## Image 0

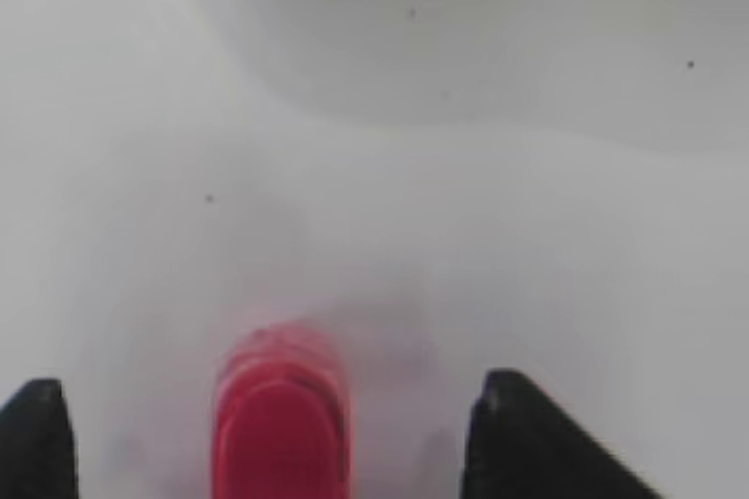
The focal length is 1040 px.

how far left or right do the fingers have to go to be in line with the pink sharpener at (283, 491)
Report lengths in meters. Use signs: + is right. 0.003
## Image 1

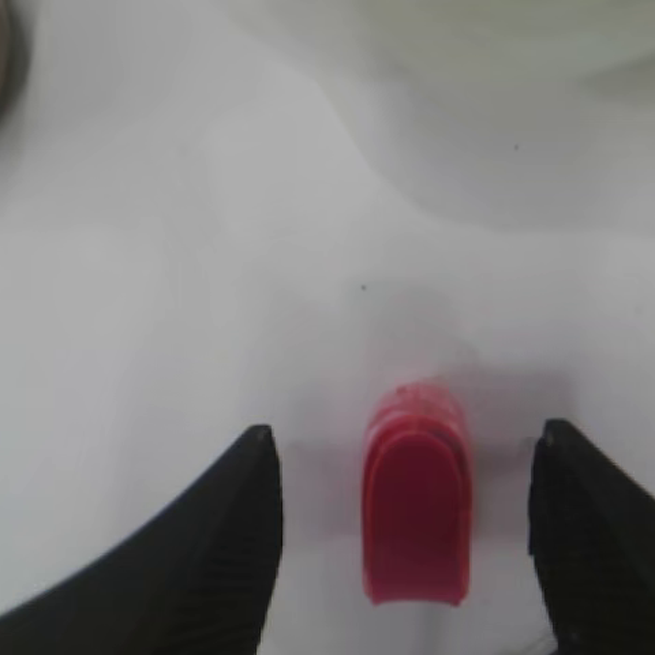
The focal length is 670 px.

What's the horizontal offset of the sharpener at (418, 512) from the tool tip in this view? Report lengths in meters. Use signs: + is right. 0.003
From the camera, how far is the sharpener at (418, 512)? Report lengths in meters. 0.114
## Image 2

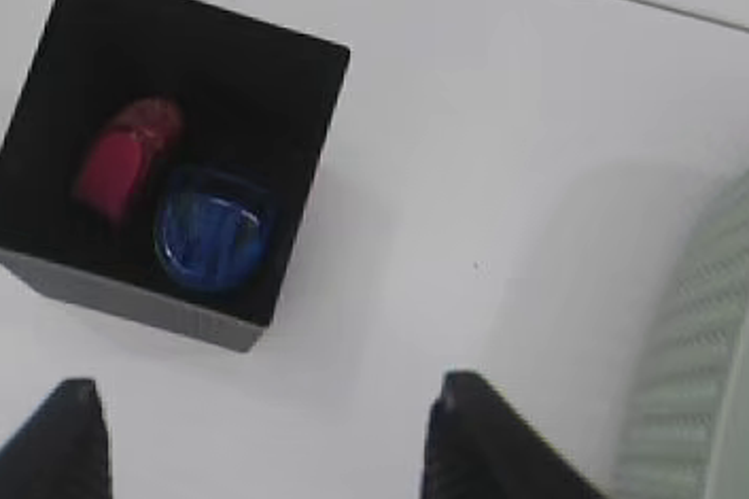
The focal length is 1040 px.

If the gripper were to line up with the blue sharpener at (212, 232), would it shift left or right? left
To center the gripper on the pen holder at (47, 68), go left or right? left
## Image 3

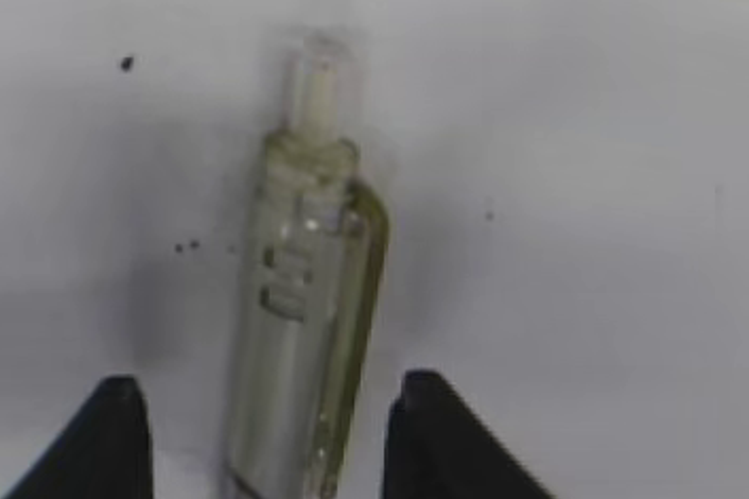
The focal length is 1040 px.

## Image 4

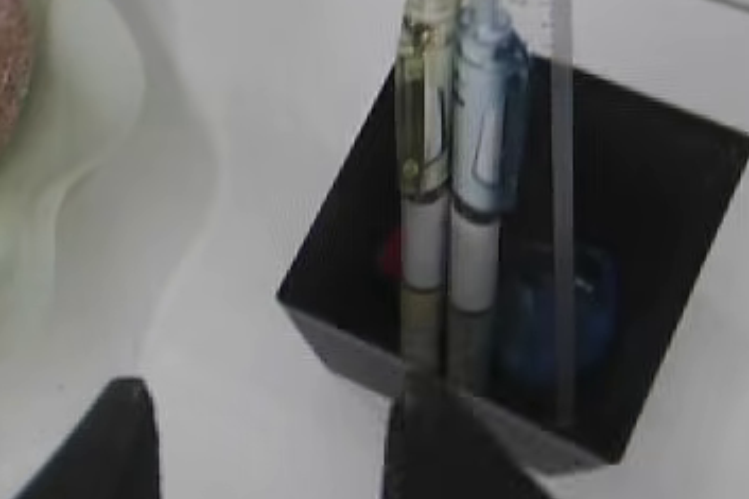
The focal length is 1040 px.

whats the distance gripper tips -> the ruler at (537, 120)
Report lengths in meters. 0.128
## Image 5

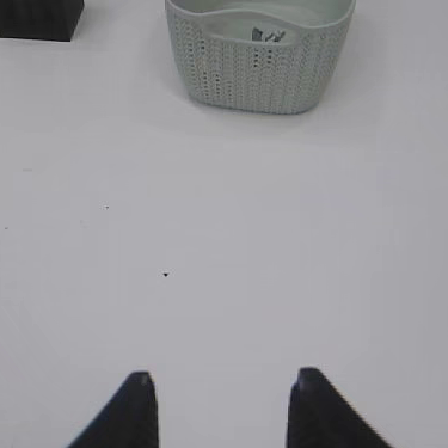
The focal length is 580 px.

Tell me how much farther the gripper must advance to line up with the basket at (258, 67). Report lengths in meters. 0.393
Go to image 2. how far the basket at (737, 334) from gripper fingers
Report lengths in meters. 0.172
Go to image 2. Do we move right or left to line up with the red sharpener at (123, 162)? left
